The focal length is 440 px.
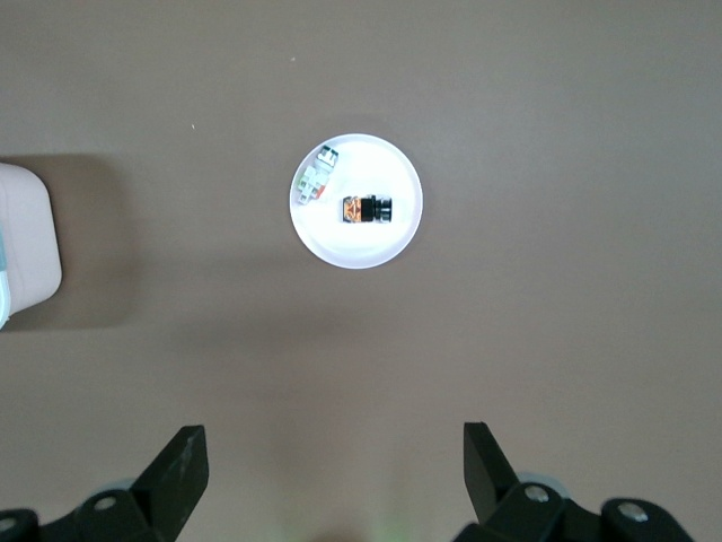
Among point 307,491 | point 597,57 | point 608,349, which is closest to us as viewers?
point 597,57

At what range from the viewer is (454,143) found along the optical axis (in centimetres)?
60.4

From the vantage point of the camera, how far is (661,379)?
0.653m

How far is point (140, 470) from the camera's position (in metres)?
0.702

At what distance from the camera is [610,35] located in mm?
574

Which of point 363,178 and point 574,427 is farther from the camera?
point 574,427

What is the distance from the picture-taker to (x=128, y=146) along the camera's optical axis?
0.615 meters

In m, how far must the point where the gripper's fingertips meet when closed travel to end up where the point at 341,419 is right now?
0.541

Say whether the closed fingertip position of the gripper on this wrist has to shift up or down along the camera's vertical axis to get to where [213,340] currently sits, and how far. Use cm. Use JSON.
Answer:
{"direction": "down", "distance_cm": 4.3}

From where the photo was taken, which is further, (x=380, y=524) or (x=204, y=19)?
(x=380, y=524)

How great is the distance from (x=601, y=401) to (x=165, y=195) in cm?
71.9

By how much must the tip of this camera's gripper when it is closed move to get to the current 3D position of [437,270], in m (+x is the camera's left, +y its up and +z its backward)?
(-0.117, 0.063, -0.471)

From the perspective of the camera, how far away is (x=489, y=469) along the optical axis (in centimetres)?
11.8

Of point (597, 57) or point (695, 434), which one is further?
point (695, 434)

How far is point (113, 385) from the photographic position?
0.677m

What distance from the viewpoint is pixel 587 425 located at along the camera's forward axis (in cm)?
66.9

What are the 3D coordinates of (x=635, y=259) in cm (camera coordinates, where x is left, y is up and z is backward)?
(-39.2, 2.0, -62.4)

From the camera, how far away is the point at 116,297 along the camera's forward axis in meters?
0.653

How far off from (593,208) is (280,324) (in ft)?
1.583

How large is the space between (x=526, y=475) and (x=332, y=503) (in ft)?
1.027

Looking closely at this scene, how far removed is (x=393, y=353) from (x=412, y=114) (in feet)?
1.132

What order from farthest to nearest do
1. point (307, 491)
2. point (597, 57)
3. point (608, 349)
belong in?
point (307, 491), point (608, 349), point (597, 57)

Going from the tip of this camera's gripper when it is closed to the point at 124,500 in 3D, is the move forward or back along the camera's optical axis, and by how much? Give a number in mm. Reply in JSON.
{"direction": "back", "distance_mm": 58}

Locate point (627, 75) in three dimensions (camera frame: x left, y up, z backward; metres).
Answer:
(-0.356, 0.266, -0.582)

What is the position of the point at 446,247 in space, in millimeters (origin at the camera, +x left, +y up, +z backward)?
(-118, 36, -628)

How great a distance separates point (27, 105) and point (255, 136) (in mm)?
325

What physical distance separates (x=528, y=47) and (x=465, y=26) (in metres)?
0.090
